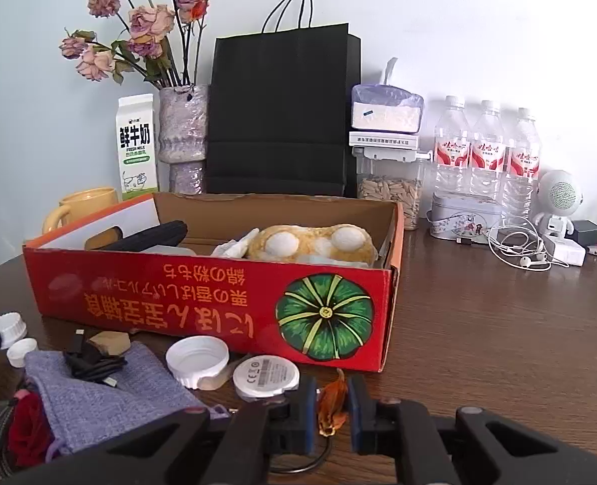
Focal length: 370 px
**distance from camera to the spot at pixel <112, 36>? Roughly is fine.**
78 cm, roughly.

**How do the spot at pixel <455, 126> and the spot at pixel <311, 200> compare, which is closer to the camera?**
It looks like the spot at pixel <311, 200> is nearer.

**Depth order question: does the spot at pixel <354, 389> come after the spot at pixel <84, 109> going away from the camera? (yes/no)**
No.

